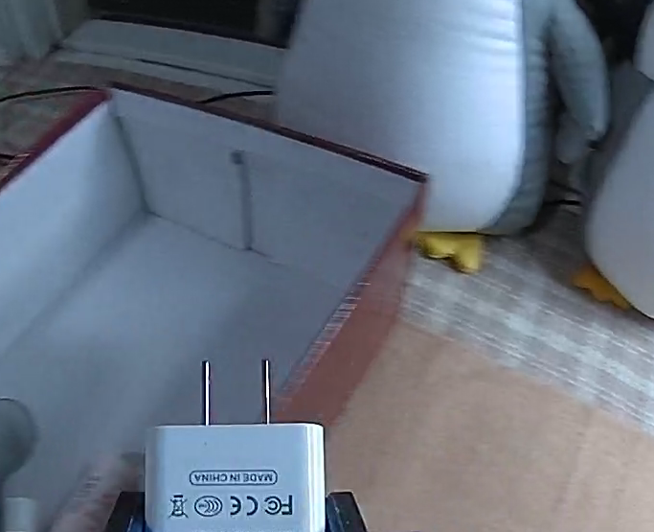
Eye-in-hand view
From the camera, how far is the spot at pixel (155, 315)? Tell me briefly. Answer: About 330 mm from the camera.
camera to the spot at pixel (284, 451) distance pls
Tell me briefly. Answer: Roughly 106 mm.
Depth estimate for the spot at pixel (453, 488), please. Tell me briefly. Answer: About 273 mm.
